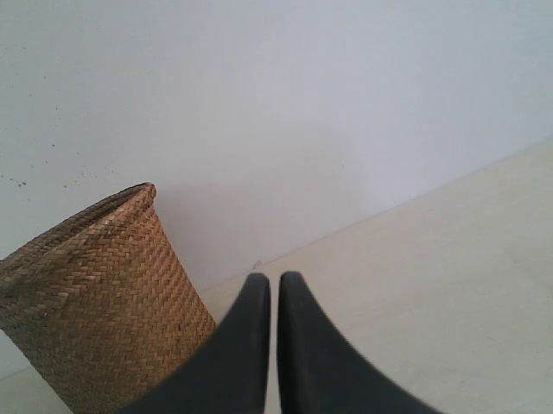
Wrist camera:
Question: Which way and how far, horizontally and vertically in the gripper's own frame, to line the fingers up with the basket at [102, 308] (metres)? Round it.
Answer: left by 0.19 metres; down by 0.22 metres

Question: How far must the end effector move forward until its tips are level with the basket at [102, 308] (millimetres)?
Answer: about 303 millimetres

